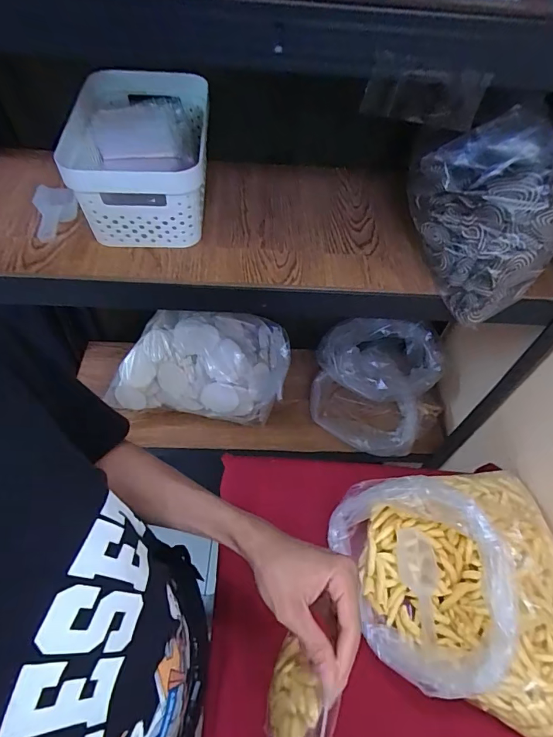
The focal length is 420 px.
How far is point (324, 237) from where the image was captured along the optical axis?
24.64 inches

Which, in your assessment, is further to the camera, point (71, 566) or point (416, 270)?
point (416, 270)

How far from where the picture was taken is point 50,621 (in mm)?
232

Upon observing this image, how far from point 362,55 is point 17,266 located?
0.48 m

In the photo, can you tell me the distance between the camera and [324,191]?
68.7 cm

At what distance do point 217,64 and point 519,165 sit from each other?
0.35 meters

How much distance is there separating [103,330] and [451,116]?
92.5 centimetres

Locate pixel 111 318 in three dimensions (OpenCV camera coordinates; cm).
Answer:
(-40.5, -12.1, 103.2)

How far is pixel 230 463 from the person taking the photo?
75.8 centimetres

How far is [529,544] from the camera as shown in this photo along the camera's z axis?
60.3 centimetres

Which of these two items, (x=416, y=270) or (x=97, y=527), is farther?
(x=416, y=270)

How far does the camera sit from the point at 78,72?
0.60 meters

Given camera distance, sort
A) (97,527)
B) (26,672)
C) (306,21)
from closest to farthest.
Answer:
(26,672) → (97,527) → (306,21)

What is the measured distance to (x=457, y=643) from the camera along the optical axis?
1.867ft

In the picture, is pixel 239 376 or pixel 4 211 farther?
pixel 239 376

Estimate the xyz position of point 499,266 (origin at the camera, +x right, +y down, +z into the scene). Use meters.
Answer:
(0.272, -0.124, 0.514)

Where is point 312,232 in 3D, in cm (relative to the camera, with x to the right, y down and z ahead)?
(5.4, -20.3, 63.3)

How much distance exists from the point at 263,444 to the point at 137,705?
0.68 m

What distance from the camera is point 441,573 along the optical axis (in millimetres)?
613

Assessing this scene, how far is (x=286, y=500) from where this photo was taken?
742 millimetres

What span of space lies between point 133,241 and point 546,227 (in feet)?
1.71

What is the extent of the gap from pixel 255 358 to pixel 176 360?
0.16 m

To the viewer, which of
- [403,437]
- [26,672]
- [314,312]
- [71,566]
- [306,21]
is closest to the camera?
[26,672]
